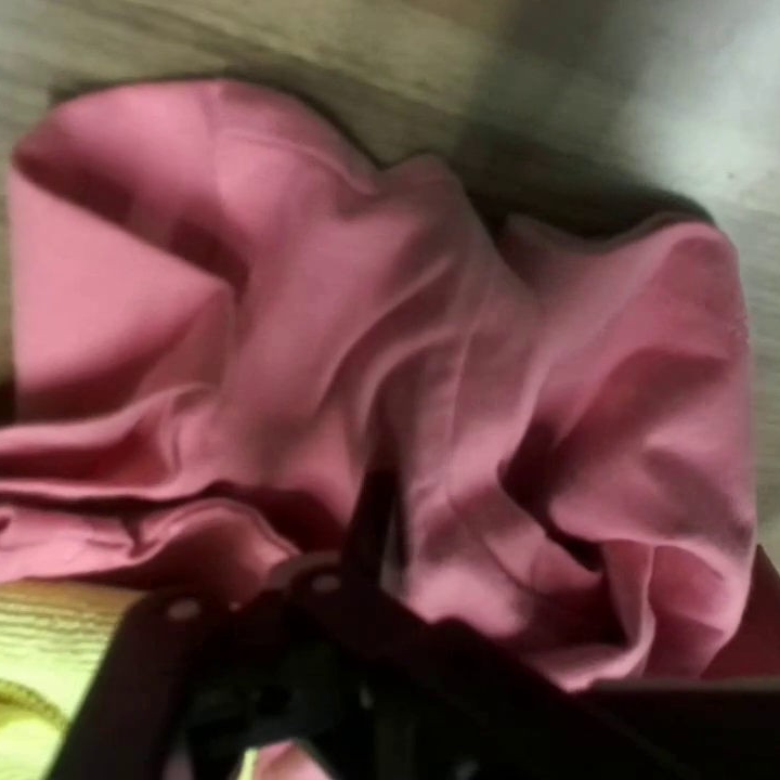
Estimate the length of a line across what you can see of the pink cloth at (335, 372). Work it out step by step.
True span ≈ 13.2 cm
Edge pixels: (14, 318), (748, 442)
Span in the image = √((748 - 14)² + (442 - 318)²) = 744 px
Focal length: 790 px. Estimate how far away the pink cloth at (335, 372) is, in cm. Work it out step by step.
Depth = focal length · true span / span in the image = 790 · 13.2 / 744 = 14.0 cm
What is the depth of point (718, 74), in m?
0.13
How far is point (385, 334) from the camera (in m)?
0.13
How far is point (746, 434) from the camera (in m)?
0.15
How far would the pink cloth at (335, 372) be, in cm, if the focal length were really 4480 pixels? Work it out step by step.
Depth = focal length · true span / span in the image = 4480 · 13.2 / 744 = 79.5 cm
